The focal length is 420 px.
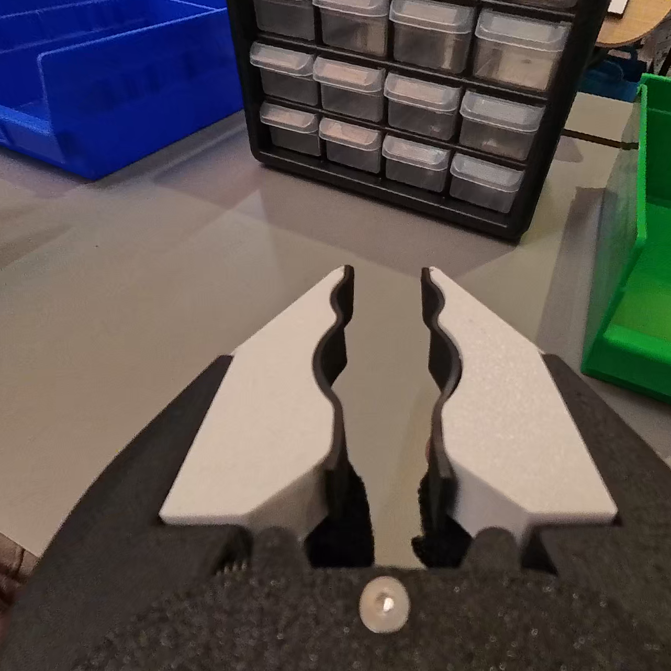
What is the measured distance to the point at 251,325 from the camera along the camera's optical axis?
0.926ft

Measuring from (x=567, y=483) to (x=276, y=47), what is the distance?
1.234 ft

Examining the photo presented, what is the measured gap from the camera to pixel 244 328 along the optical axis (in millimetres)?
280

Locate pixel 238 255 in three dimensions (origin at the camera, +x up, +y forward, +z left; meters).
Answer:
(0.062, 0.329, 0.070)

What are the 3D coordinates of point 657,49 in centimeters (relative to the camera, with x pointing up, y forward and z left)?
(135.7, 172.6, -152.1)

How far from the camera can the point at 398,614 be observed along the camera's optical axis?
5.2 cm

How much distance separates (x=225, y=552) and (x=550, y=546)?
46mm

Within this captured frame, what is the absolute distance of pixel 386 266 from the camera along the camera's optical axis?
0.32 metres

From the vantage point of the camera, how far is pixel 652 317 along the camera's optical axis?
0.27 m

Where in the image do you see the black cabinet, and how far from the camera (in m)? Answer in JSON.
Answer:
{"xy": [412, 29], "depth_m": 0.272}

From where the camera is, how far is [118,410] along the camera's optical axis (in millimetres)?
246

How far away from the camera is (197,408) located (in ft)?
0.28

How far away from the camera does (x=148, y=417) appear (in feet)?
0.79
